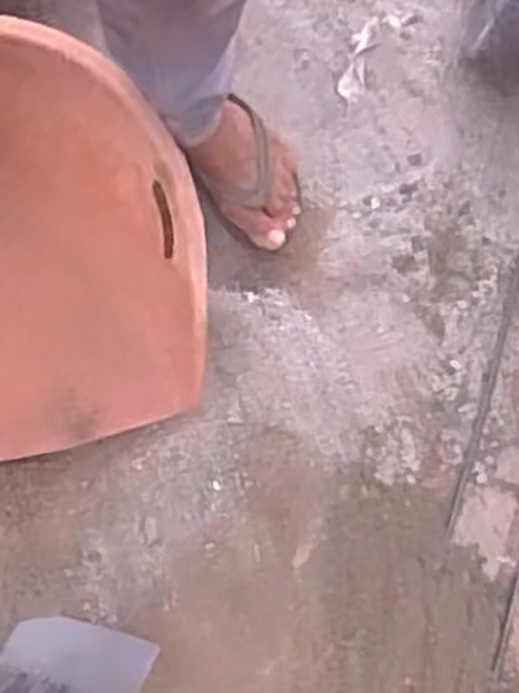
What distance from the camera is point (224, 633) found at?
2.965ft

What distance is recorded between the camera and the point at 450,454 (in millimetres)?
1055

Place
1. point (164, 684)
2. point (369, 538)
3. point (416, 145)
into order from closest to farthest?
point (164, 684) < point (369, 538) < point (416, 145)

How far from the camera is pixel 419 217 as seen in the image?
3.825 feet

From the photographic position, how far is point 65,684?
769mm

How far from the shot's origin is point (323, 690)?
901mm

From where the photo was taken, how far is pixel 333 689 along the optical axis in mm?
898

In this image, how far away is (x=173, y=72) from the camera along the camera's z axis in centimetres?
88.7

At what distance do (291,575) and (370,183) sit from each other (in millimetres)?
470

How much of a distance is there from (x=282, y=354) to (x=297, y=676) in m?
0.337

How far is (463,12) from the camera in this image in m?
1.305

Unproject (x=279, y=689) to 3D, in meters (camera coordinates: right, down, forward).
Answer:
(0.021, 0.337, 0.909)

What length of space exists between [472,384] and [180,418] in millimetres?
345

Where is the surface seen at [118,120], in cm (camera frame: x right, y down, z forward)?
(-15.2, -23.9, 104.4)

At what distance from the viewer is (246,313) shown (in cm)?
104.6

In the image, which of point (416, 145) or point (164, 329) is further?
point (416, 145)

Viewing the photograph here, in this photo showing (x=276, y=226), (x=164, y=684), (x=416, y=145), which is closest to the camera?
(x=164, y=684)

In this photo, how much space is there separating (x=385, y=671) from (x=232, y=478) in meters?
0.241

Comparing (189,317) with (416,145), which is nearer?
(189,317)

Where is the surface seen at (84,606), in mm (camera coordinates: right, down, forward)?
(-160, 239, 843)

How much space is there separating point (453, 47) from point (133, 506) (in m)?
0.728

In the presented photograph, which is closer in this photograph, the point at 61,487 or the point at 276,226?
the point at 61,487

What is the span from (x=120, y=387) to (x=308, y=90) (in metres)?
0.406
